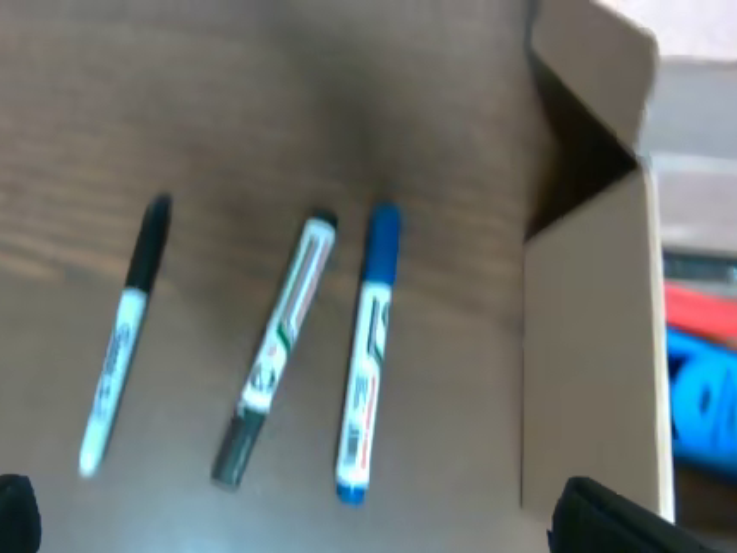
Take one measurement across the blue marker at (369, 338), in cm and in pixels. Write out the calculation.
Actual size ≈ 14.3 cm
Endpoints: (348, 502), (387, 204)
Size in the image = √((387 - 348)² + (502 - 204)²) = 301 px
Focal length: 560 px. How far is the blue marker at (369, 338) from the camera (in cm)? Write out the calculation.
Depth = focal length × actual size / size in the image = 560 × 14.3 / 301 = 26.6 cm
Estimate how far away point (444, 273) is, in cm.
28.7
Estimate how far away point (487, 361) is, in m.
0.279
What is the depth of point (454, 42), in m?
0.309
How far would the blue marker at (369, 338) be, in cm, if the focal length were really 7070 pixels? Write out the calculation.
Depth = focal length × actual size / size in the image = 7070 × 14.3 / 301 = 335.9 cm
